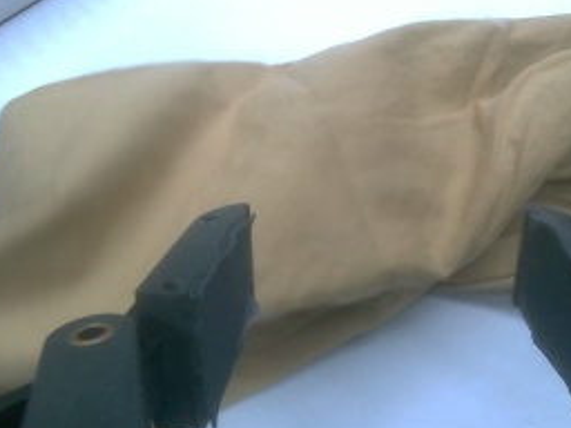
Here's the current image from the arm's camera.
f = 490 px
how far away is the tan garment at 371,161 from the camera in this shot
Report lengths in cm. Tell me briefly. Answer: Close to 20 cm.
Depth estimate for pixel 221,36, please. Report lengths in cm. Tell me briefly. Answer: Looks like 32 cm.
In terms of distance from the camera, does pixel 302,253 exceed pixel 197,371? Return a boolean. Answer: true
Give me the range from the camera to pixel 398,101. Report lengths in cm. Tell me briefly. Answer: Roughly 22 cm from the viewpoint.
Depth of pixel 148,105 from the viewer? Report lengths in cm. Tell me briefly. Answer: It's about 23 cm away.
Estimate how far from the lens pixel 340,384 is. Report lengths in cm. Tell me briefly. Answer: Maybe 18 cm.
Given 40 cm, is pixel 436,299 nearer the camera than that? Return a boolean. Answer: true
